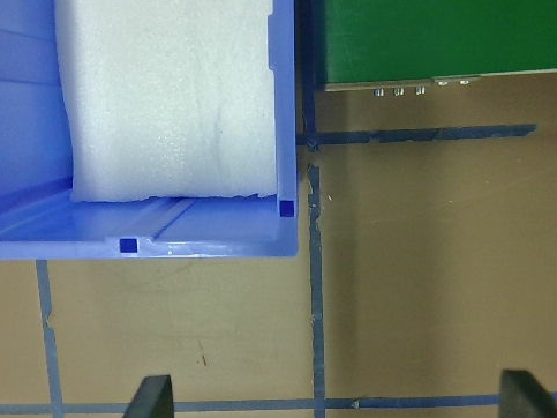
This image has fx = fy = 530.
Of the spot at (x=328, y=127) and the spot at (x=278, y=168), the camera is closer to the spot at (x=278, y=168).
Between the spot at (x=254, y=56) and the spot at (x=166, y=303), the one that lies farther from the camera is the spot at (x=166, y=303).
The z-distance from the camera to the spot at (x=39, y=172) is 0.387 metres.
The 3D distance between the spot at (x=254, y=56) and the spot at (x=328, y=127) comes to 0.086 metres.
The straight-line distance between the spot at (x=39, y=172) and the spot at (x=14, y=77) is 0.068 metres.
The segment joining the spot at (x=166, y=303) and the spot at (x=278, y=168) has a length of 0.218 metres.
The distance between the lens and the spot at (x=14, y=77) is 0.357 metres.
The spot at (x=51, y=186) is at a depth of 0.402 metres.
